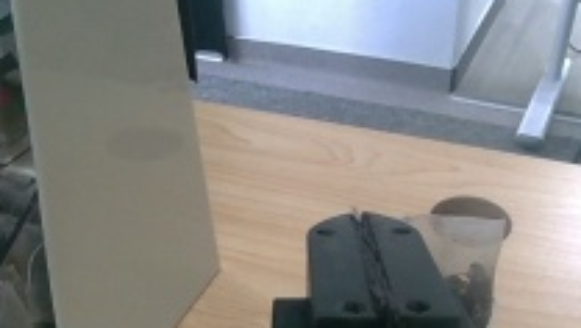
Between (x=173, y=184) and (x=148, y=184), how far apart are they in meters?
0.020

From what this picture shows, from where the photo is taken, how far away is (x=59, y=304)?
230 mm

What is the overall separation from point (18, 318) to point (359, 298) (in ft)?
0.608

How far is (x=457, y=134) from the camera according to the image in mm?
1639

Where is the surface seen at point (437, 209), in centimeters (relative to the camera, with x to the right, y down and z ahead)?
(9.4, 3.0, 38.4)

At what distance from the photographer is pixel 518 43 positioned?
2.066 meters

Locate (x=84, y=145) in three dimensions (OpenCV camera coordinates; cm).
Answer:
(-7.6, -0.6, 22.8)

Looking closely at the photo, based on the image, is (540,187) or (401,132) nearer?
(540,187)

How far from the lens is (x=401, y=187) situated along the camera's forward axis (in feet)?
1.328

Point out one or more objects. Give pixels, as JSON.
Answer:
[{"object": "translucent tea bag", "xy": [471, 265]}]

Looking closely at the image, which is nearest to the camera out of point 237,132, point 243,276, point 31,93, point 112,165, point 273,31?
point 31,93

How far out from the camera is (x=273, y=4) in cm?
191.5

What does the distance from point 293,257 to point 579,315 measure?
15.9 cm

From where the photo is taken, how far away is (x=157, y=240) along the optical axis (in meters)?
0.283

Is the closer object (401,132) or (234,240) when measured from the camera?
(234,240)

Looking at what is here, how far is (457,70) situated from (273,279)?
1598mm

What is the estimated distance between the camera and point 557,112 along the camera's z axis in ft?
5.619

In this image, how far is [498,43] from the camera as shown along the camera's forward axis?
6.805 ft
